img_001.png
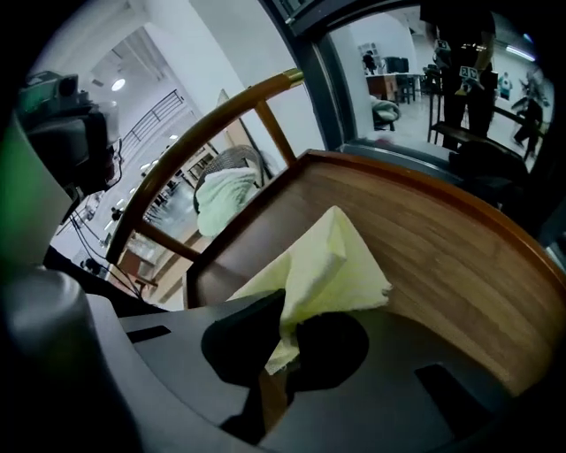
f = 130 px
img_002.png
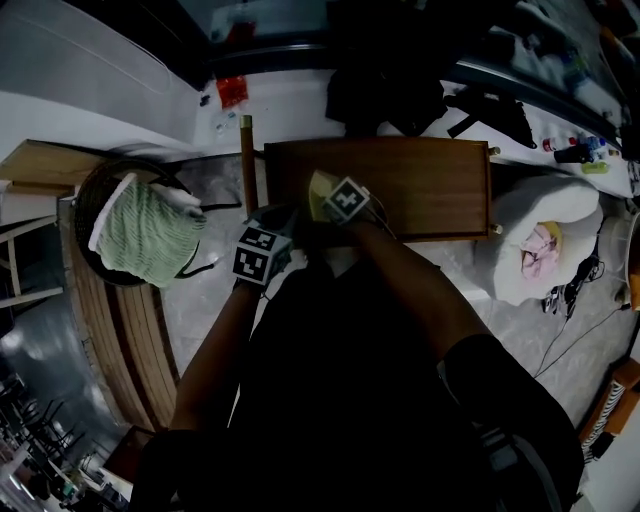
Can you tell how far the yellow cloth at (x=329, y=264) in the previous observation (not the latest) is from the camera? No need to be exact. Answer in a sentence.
Its depth is about 10 centimeters.

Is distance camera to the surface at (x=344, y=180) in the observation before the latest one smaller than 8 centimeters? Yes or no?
no

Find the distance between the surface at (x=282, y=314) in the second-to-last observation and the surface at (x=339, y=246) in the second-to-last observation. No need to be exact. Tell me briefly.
Looks like 7 centimeters.

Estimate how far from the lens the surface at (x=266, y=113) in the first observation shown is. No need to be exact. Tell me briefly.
Maybe 15 centimeters.

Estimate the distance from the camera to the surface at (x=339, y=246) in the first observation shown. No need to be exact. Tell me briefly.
10 centimeters from the camera.

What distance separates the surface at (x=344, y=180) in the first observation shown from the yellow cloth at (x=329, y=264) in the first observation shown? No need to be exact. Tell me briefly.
Approximately 11 centimeters.

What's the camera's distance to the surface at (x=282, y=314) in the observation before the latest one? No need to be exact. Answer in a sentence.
Its depth is about 10 centimeters.

